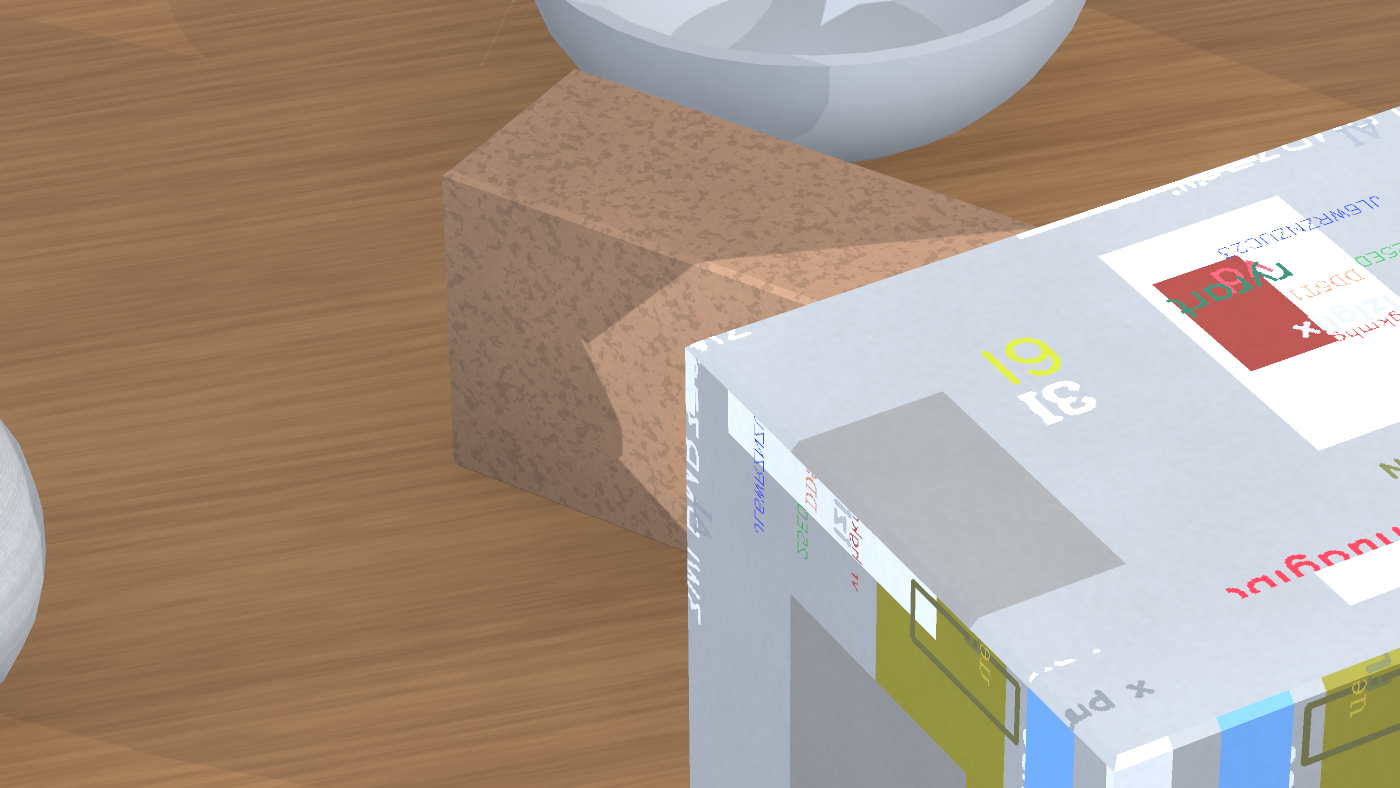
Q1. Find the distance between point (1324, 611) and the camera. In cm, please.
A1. Depth: 46.0 cm.

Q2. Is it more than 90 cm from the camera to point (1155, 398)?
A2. No

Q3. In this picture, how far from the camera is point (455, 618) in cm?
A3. It's about 79.8 cm away.

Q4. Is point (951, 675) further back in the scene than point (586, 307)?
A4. No

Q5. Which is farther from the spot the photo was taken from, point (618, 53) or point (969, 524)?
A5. Point (618, 53) is further away.

